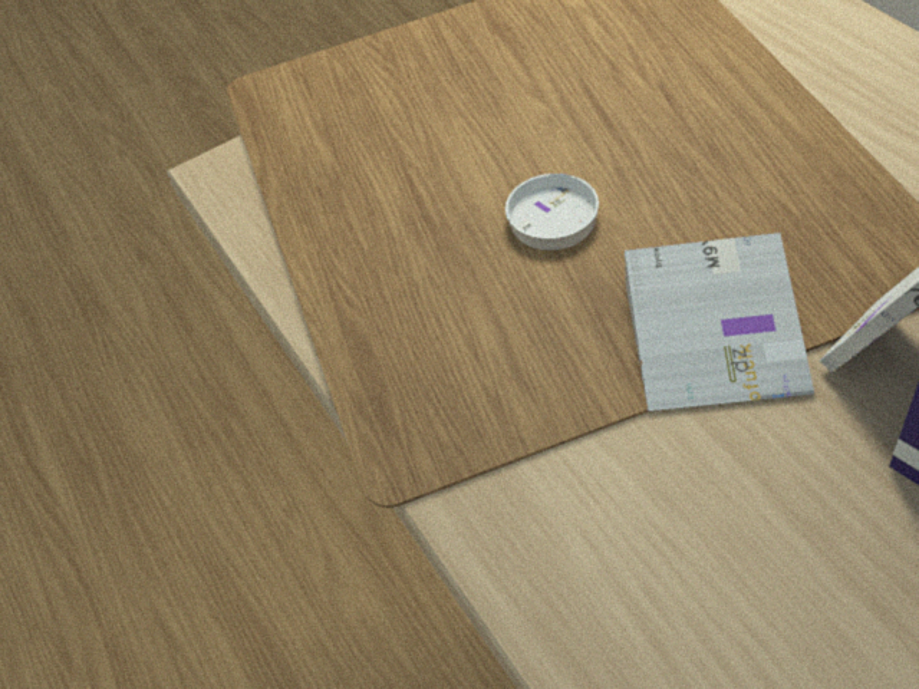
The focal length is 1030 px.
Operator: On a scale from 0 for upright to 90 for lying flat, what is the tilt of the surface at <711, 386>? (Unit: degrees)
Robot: around 74 degrees
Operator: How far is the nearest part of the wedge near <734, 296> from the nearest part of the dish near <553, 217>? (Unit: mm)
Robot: around 44mm
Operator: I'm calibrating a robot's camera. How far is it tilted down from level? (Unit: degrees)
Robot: around 50 degrees
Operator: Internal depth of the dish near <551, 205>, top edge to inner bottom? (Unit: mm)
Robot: around 10mm
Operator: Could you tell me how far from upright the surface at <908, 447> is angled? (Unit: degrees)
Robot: around 0 degrees
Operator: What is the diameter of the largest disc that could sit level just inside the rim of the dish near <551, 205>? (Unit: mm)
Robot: around 57mm
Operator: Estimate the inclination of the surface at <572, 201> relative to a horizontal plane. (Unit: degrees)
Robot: around 0 degrees
